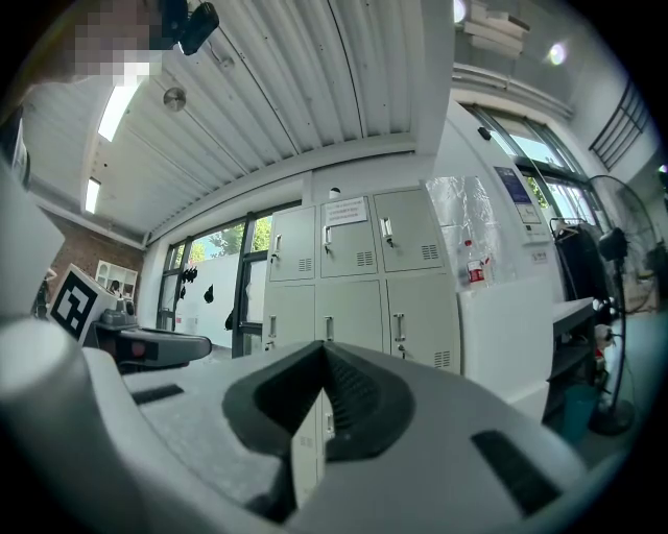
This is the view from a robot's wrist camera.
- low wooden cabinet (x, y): not in frame
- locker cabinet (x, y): x=355, y=282
